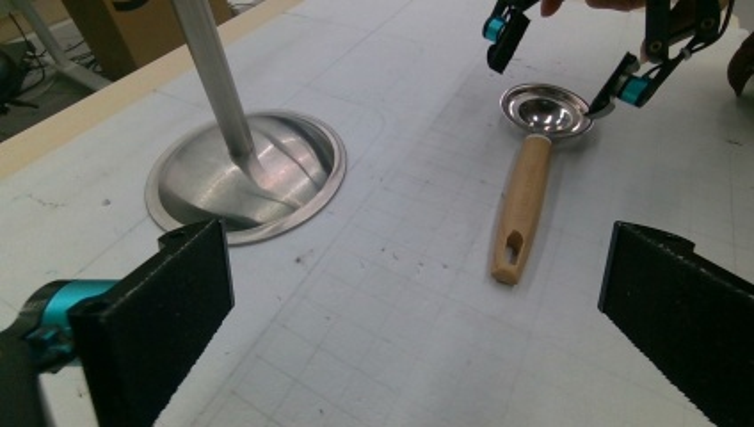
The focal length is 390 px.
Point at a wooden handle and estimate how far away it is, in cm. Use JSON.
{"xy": [527, 184], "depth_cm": 25.9}
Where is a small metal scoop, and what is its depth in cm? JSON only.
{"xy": [545, 109], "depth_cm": 32.8}
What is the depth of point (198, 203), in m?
0.267
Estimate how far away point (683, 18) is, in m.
0.229
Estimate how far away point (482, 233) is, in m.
0.251
